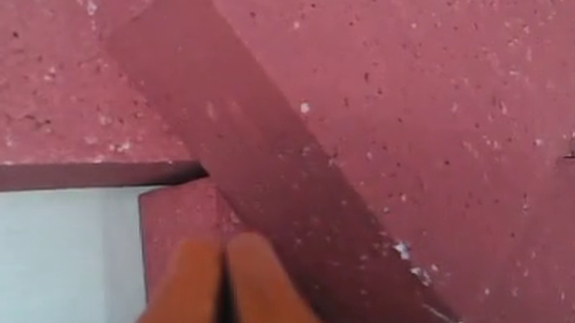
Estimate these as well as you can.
Q: how far the brick at [385, 89] from gripper fingers
A rough figure will do.
A: 9cm
